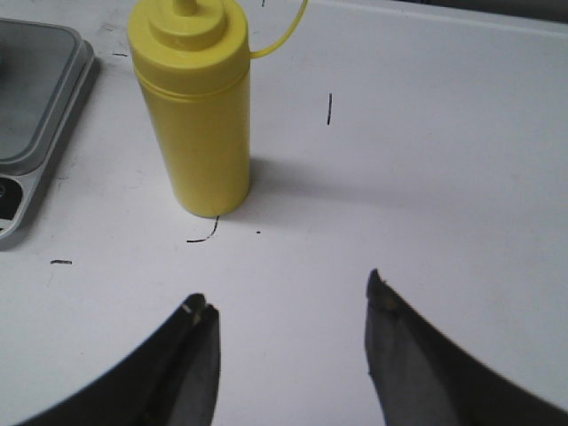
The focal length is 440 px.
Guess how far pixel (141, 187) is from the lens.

It's about 0.361 meters away.

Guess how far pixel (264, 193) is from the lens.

It's about 0.367 meters away.

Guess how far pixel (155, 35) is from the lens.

It's about 0.212 meters away.

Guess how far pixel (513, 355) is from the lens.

It's about 0.316 meters away.

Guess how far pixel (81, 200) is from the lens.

It's about 0.351 meters away.

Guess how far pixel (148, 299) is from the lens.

It's about 0.318 meters away.

